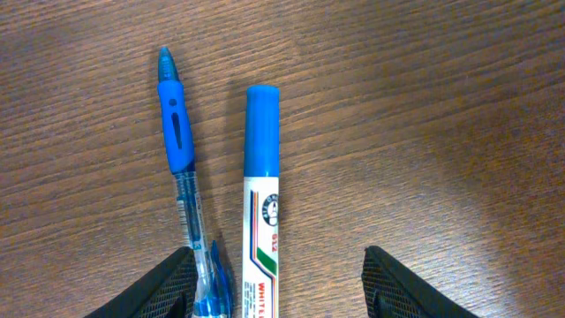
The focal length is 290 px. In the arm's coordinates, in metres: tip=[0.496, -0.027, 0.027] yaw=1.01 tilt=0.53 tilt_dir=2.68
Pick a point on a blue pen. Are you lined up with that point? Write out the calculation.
Blue pen: pixel (213, 299)
Going straight down, the gripper lands at: (285, 238)
Offset right in the picture ≈ -0.030 m
Offset up in the picture ≈ -0.025 m
Picture right, in the arm's axes = (cos(yaw), sin(yaw)) = (cos(1.01), sin(1.01)) = (0.532, 0.847)
Picture up, in the arm's axes = (-sin(yaw), cos(yaw)) = (-0.847, 0.532)
Move = offset right × picture right + offset up × picture up = -0.030 × (0.532, 0.847) + (-0.025) × (-0.847, 0.532) = (0.005, -0.039) m
New position = tip + move = (0.496, -0.027) + (0.005, -0.039) = (0.501, -0.066) m
Length of the move = √(0.005² + (-0.039)²) = 0.039 m
Lined up (within 0.02 m)? 0.039 ≥ 0.02, so no
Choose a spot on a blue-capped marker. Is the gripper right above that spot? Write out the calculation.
Blue-capped marker: pixel (259, 286)
Going straight down, the gripper lands at: (285, 238)
Offset right in the picture ≈ -0.010 m
Offset up in the picture ≈ -0.017 m
Picture right, in the arm's axes = (cos(yaw), sin(yaw)) = (cos(1.01), sin(1.01)) = (0.532, 0.847)
Picture up, in the arm's axes = (-sin(yaw), cos(yaw)) = (-0.847, 0.532)
Move = offset right × picture right + offset up × picture up = -0.010 × (0.532, 0.847) + (-0.017) × (-0.847, 0.532) = (0.009, -0.018) m
New position = tip + move = (0.496, -0.027) + (0.009, -0.018) = (0.505, -0.045) m
Length of the move = √(0.009² + (-0.018)²) = 0.02012 m
Lined up (within 0.02 m)? 0.02012 ≥ 0.02, so no
